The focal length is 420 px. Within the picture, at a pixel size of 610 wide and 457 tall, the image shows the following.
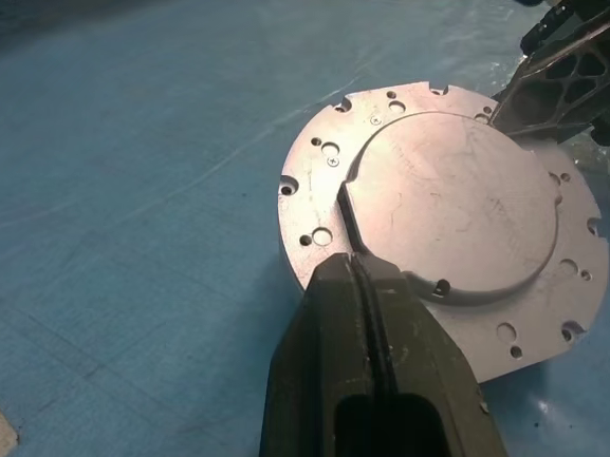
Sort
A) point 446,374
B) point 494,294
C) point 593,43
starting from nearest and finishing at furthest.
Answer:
point 446,374, point 494,294, point 593,43

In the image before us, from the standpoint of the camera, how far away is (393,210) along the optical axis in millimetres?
107

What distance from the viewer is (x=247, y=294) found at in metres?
0.148

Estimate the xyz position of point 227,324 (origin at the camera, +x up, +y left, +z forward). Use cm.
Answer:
(-3.3, 2.6, 13.9)

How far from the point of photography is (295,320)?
0.252 feet

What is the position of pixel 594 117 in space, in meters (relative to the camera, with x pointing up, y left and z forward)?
(0.037, -0.095, 0.134)

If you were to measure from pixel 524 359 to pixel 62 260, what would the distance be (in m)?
0.159

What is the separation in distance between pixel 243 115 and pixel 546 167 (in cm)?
17.7

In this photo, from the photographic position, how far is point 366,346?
0.066 meters

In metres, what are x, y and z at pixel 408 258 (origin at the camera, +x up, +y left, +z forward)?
(-0.007, -0.026, 0.102)

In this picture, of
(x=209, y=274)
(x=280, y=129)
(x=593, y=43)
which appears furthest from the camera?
(x=280, y=129)

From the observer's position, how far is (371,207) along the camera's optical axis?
10.8 cm

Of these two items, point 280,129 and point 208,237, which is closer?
point 208,237

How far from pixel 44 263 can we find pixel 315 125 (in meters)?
0.116

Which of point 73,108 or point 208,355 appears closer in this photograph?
point 208,355

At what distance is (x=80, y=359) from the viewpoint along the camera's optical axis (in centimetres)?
12.6

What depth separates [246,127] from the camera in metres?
0.241

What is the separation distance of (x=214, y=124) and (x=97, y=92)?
96 millimetres

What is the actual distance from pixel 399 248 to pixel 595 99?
86 millimetres

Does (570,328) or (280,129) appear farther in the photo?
(280,129)

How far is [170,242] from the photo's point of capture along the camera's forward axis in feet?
0.554

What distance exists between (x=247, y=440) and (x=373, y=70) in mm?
270

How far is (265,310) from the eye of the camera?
0.467 feet
